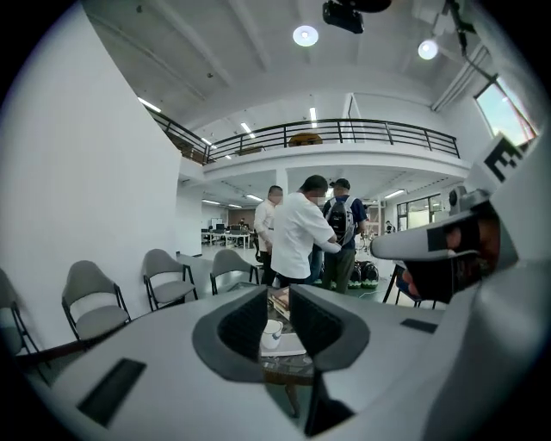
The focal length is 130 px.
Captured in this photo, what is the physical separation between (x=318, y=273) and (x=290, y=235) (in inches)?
54.11

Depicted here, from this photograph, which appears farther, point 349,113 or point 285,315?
point 349,113

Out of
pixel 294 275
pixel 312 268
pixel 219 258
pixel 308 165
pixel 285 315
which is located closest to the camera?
pixel 285 315

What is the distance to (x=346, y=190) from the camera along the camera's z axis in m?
1.536

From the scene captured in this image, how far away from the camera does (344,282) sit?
139.8 centimetres

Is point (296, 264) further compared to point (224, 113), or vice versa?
point (224, 113)

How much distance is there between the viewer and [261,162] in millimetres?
2834

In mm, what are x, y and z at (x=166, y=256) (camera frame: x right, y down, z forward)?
(-1228, 395, 1200)

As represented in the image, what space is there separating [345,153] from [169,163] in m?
3.015

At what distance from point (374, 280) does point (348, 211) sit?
4.854ft

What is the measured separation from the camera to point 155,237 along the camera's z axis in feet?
3.711

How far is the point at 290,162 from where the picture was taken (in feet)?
8.643

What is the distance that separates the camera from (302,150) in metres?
2.475

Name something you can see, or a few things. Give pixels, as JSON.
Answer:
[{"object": "cup", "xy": [272, 334]}]

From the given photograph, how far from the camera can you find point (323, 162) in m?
2.445

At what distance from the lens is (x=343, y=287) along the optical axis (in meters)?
1.400

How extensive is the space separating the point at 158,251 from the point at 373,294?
3.028 m

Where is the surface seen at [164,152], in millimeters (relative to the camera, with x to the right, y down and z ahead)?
(-1315, -831, 1169)
